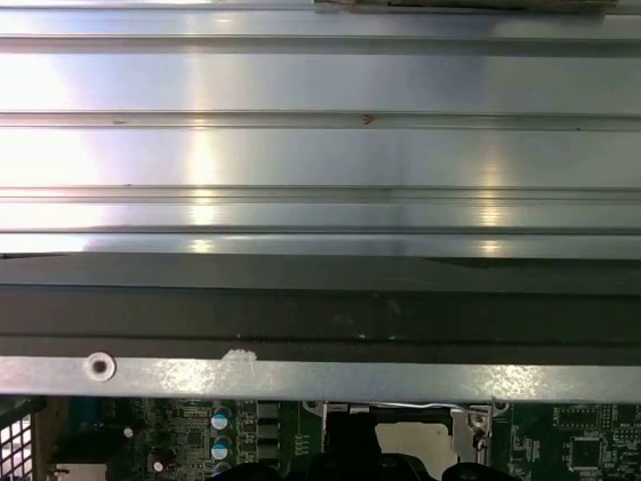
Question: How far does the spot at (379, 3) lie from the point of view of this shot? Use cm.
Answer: I'd estimate 24.3 centimetres.

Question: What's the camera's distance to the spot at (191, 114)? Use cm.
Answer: It's roughly 24.6 centimetres from the lens.

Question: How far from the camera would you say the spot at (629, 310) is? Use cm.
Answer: I'd estimate 7.3 centimetres.

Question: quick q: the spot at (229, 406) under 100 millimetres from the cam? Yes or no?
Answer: no

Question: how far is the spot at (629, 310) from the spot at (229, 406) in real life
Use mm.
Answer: Straight line: 191 millimetres.

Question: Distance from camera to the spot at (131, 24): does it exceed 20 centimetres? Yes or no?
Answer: yes

